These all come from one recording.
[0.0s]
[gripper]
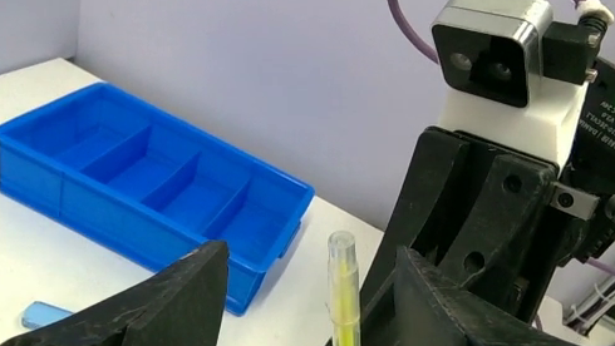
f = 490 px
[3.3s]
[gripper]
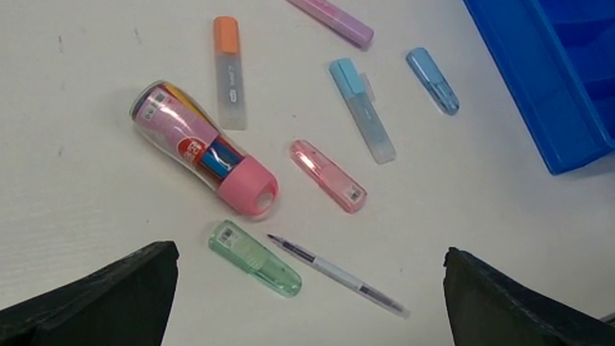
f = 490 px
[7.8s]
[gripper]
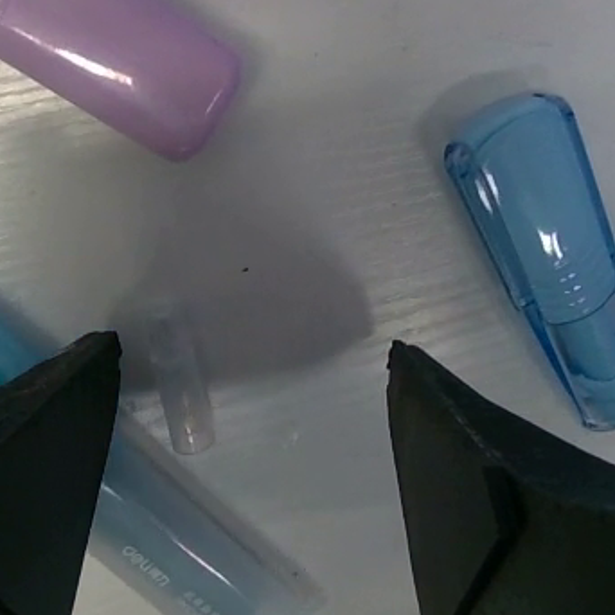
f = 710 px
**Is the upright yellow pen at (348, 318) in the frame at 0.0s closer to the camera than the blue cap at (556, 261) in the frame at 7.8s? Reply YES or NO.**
NO.

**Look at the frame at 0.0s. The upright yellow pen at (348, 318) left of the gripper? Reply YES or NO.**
NO.

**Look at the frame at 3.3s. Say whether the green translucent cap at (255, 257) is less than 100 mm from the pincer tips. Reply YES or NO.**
NO.

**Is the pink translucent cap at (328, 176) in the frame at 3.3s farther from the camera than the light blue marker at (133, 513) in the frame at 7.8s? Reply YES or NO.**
YES.

